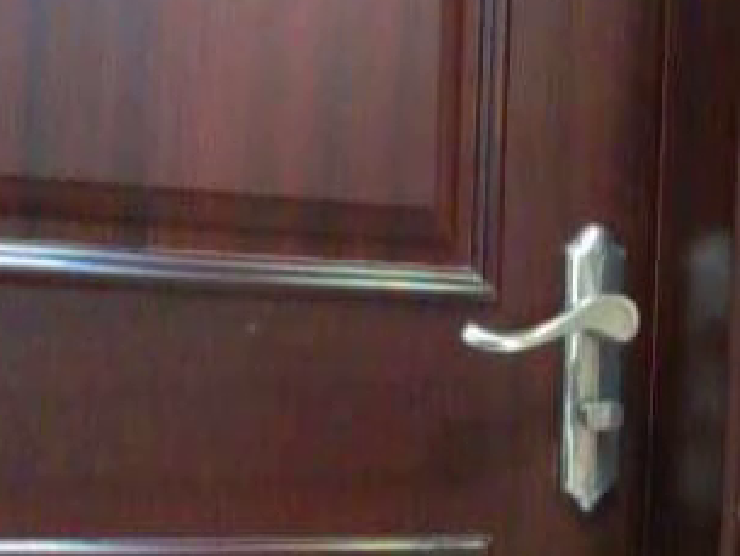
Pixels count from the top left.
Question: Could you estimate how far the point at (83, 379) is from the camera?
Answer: 20.0 in

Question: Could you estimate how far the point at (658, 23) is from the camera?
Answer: 21.8 in

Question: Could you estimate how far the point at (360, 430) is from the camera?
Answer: 20.8 in

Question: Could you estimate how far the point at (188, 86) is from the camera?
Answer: 20.6 in

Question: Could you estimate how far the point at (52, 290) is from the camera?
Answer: 20.0 in

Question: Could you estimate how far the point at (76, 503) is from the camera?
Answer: 19.9 in

